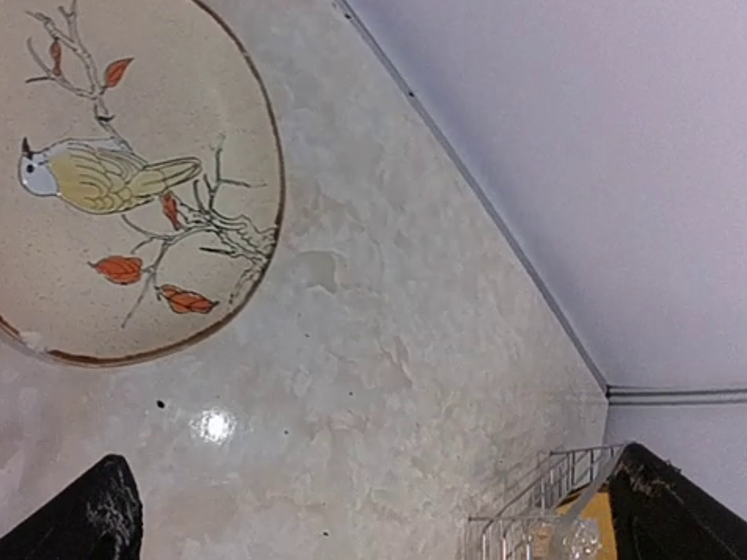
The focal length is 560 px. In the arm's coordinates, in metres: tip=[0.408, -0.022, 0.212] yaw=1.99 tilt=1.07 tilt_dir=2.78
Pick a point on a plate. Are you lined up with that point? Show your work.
Plate: pixel (107, 165)
Going straight down, the gripper lands at: (29, 388)
Error right in the picture: about 0.032 m
Error up in the picture: about 0.112 m
Picture right, in the arm's axes = (cos(yaw), sin(yaw)) = (cos(1.99), sin(1.99)) = (-0.407, 0.913)
Picture up, in the arm's axes = (-sin(yaw), cos(yaw)) = (-0.913, -0.407)
Move = error right * picture right + error up * picture up = 0.032 * (-0.407, 0.913) + 0.112 * (-0.913, -0.407) = (-0.115, -0.016) m
Goal = tip + move = (0.408, -0.022) + (-0.115, -0.016) = (0.293, -0.038) m
Distance to move = sqrt((-0.115)^2 + (-0.016)^2) = 0.116 m
Lined up (within 0.02 m)? 0.116 >= 0.02, so no
